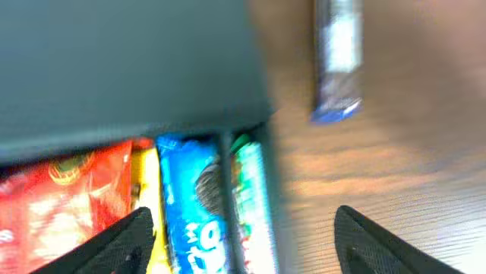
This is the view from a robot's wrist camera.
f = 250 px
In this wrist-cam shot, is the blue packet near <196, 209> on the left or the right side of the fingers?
left

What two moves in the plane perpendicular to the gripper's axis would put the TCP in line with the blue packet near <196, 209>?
1.2 in left and 1.9 in down

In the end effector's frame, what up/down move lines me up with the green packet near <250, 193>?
1.8 in down

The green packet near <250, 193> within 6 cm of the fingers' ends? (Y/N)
N

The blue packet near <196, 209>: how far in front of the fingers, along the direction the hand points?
2.5 in

